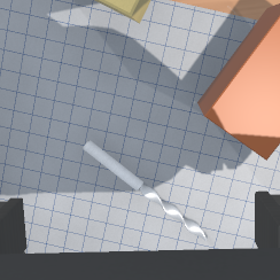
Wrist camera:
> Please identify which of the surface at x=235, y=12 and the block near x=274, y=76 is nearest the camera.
the block near x=274, y=76
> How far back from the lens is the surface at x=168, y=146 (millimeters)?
193 mm
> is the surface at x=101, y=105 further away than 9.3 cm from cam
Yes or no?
yes
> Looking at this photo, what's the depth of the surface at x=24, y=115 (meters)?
0.194 m
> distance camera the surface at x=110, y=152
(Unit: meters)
0.196 m
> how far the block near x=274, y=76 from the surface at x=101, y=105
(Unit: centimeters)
8.7 cm
